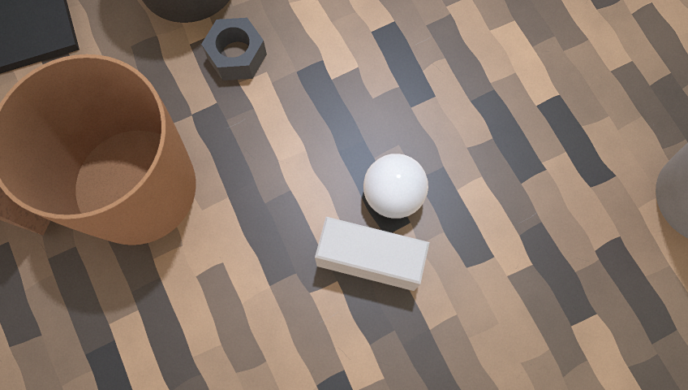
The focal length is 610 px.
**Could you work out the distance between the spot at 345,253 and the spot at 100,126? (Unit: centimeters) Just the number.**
18.8

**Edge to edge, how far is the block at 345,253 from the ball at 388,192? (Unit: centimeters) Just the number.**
1.3

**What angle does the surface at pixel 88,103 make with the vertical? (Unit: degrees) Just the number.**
4

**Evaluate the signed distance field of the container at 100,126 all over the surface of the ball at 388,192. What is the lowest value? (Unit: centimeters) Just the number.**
11.4

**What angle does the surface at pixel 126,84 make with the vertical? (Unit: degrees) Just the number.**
3

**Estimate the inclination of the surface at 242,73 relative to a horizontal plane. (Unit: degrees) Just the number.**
90

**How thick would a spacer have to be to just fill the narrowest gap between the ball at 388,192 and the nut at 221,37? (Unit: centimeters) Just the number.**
11.4

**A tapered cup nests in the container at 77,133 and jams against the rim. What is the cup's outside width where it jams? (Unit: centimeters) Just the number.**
9.1

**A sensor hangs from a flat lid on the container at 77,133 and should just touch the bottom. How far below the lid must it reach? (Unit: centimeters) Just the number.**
9.3

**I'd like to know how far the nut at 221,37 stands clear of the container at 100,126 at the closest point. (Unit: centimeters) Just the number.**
5.6

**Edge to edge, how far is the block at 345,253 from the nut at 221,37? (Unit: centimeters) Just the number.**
12.6

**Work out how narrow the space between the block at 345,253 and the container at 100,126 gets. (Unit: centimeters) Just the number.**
9.2

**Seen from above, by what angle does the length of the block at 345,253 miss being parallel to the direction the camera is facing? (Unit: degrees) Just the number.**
77

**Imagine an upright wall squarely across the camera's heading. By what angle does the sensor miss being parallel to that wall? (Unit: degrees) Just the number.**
74

